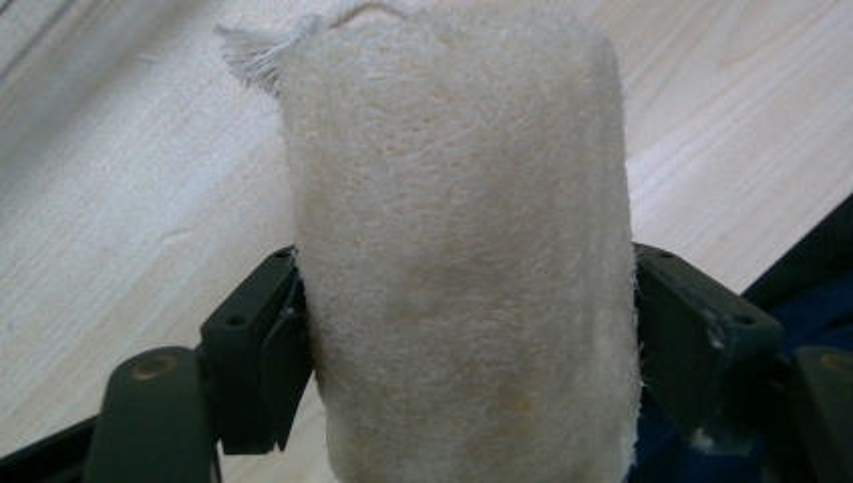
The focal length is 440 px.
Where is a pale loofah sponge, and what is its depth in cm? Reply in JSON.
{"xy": [461, 252], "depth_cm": 6.4}
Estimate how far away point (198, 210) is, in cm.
11.5
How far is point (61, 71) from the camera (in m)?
0.101
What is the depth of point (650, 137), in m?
0.133
